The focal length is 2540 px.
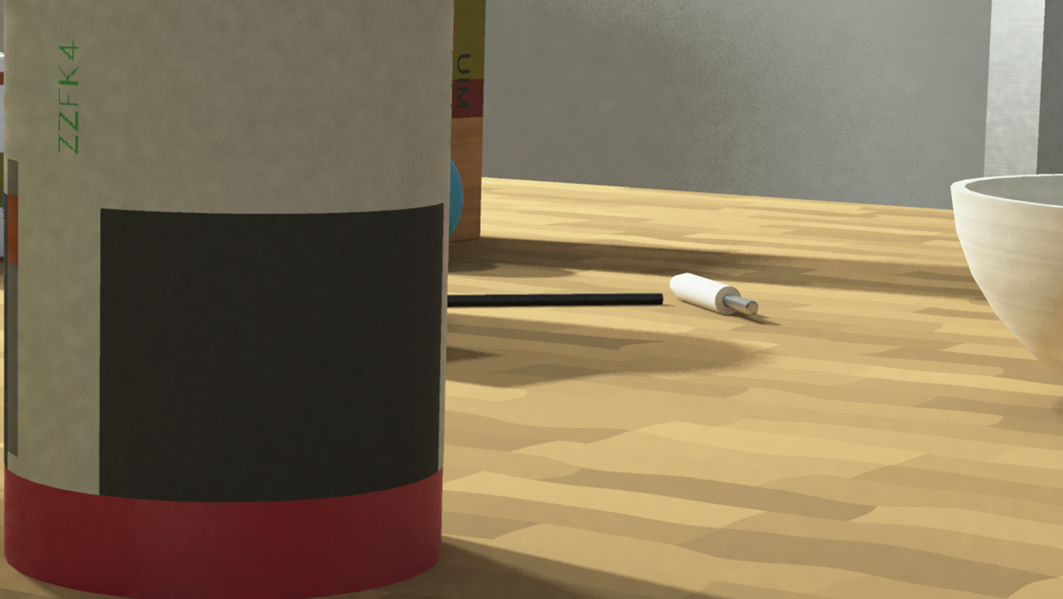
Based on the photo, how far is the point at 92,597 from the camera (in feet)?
1.236

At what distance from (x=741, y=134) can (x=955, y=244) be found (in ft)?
7.629

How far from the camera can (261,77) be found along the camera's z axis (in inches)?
14.46

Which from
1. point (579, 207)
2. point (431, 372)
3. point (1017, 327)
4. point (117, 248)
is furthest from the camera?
point (579, 207)

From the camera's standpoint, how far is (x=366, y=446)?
382mm

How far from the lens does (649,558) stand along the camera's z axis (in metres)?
0.413

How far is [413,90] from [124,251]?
0.163ft

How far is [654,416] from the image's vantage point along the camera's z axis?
1.808 ft

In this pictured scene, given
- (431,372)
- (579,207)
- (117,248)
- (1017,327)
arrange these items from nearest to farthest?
(117,248) → (431,372) → (1017,327) → (579,207)

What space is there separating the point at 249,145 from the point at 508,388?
22.4 centimetres

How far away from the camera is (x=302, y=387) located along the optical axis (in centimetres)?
37.5

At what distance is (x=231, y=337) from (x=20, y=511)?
4.8 cm

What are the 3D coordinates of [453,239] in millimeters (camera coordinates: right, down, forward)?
(-28, -22, 912)

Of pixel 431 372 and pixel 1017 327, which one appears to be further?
pixel 1017 327

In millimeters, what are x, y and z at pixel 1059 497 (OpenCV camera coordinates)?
(98, 37, 472)

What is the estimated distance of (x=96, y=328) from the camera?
37.4 cm

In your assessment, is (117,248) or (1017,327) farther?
(1017,327)

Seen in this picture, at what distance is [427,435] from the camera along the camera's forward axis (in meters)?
0.396

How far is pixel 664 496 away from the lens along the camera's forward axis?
1.520 feet

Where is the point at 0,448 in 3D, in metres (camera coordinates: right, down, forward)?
(-0.103, 0.029, 0.494)

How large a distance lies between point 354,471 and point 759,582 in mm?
67

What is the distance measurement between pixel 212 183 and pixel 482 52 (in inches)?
21.90
